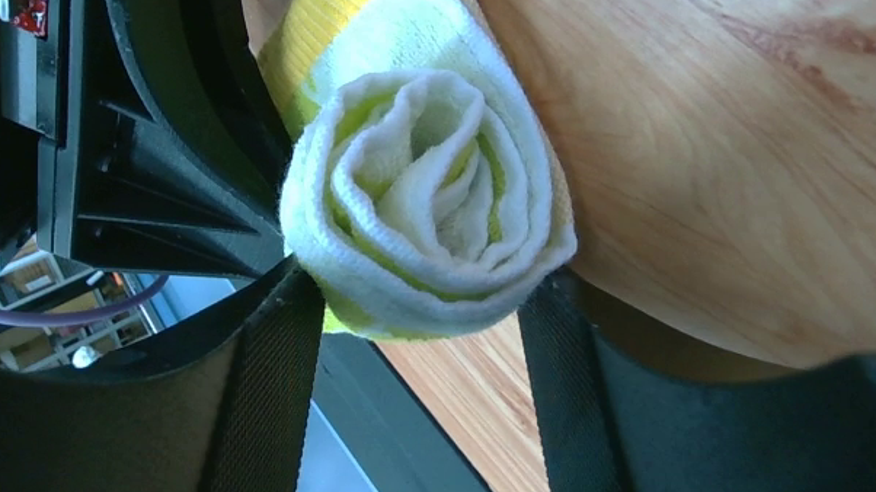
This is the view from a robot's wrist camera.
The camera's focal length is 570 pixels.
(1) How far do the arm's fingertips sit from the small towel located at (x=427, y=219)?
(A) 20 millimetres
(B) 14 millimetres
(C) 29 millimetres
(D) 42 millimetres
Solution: (D)
